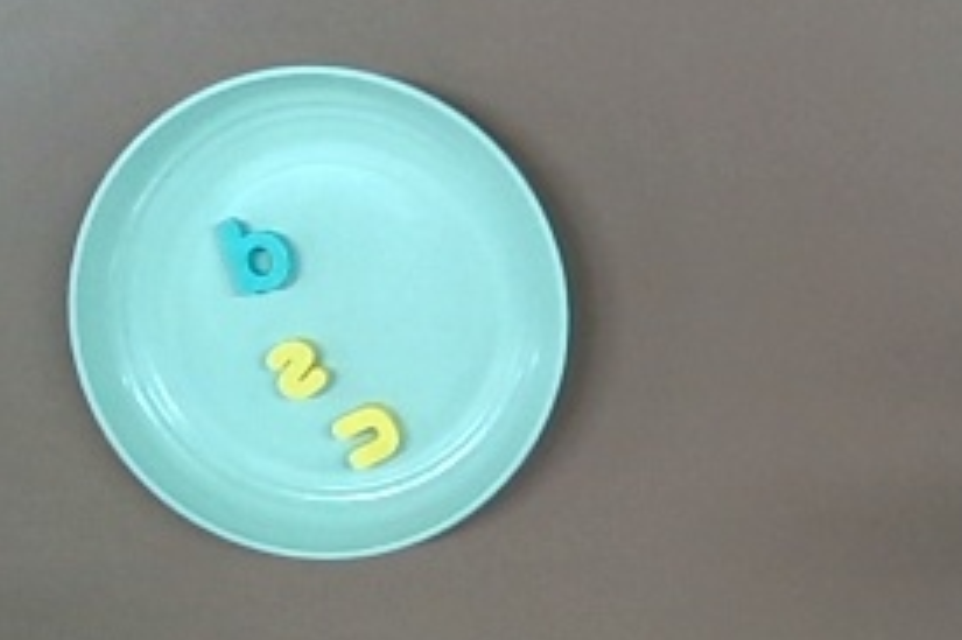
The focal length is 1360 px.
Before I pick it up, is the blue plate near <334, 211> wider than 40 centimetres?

no

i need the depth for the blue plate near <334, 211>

Measured from the camera, the blue plate near <334, 211> is 0.549 metres away.

